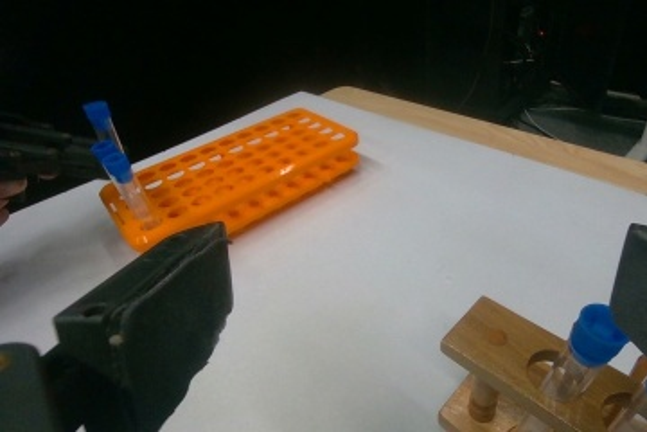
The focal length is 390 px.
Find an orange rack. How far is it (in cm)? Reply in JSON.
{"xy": [234, 179], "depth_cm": 37.7}
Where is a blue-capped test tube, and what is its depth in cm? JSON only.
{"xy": [112, 157], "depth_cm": 29.1}
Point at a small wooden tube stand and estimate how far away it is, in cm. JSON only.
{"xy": [504, 348], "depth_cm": 16.9}
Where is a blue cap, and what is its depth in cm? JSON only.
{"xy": [599, 339], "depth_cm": 12.7}
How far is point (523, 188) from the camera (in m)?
0.405
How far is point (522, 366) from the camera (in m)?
0.162
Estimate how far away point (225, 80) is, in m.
1.198
